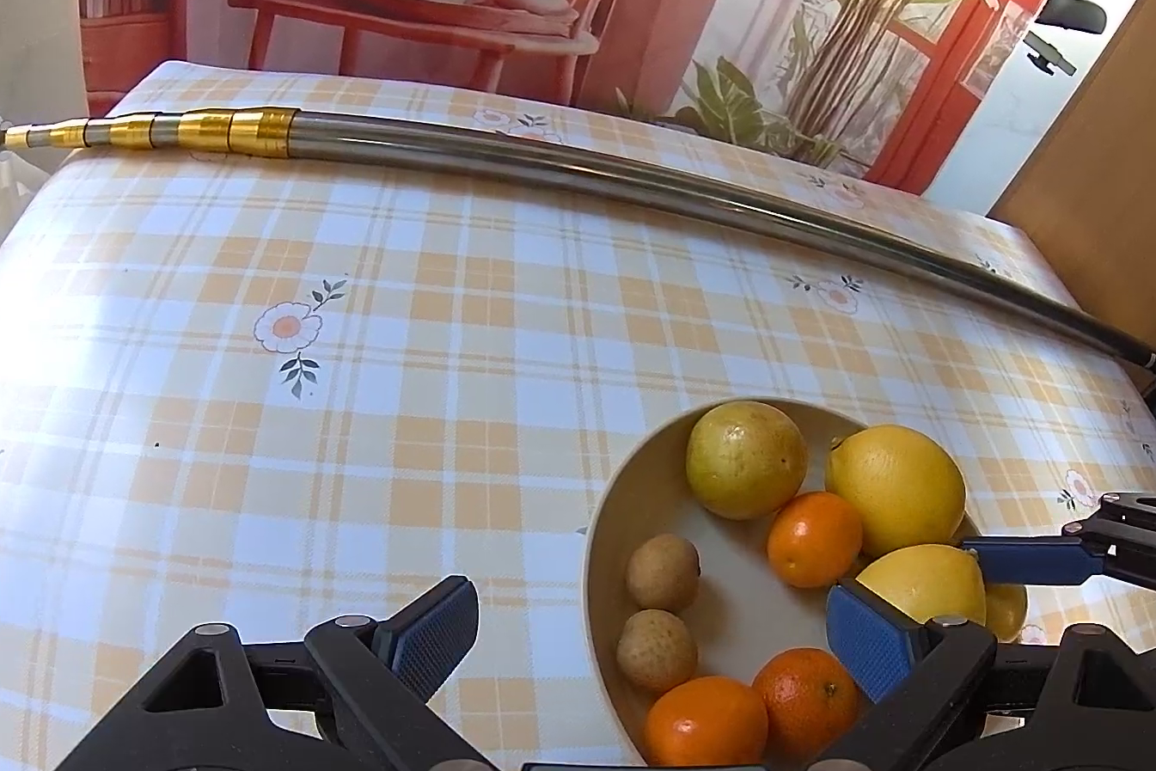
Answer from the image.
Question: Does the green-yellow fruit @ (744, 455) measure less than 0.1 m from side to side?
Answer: Yep.

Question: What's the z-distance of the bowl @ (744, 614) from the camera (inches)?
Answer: Approximately 9.3 in.

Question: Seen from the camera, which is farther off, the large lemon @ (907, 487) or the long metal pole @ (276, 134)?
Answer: The long metal pole.

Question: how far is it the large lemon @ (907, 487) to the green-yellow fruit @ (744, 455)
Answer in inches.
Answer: Approximately 2.7 in.

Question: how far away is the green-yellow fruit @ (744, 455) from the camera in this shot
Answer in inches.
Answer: Approximately 9.2 in.

